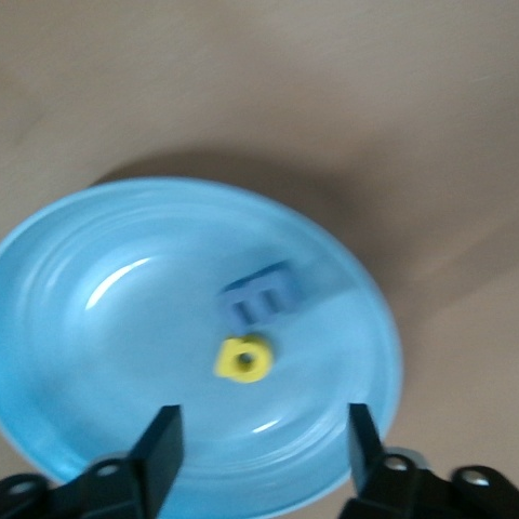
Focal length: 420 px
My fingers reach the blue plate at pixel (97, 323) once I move 85 millimetres left, 29 millimetres up and 43 millimetres forward.
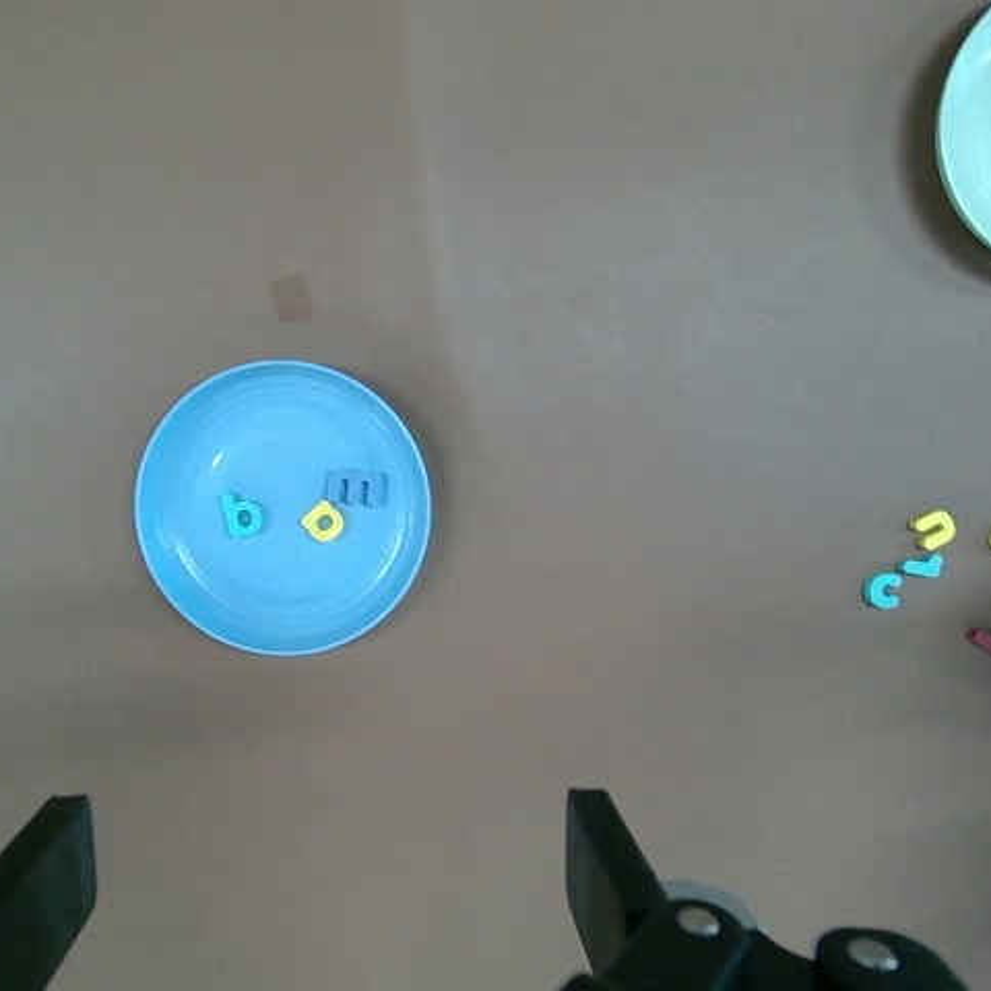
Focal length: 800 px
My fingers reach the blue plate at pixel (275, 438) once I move 65 millimetres left, 73 millimetres up and 393 millimetres forward.
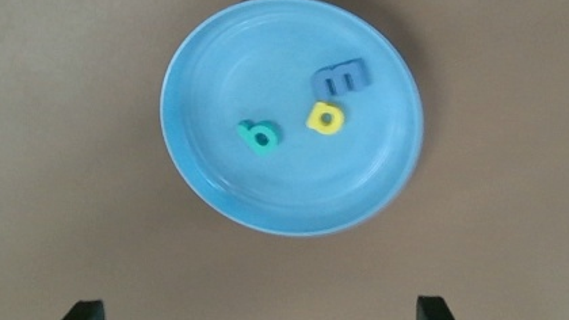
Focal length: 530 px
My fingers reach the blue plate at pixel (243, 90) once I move 32 millimetres left, 55 millimetres up and 253 millimetres forward.
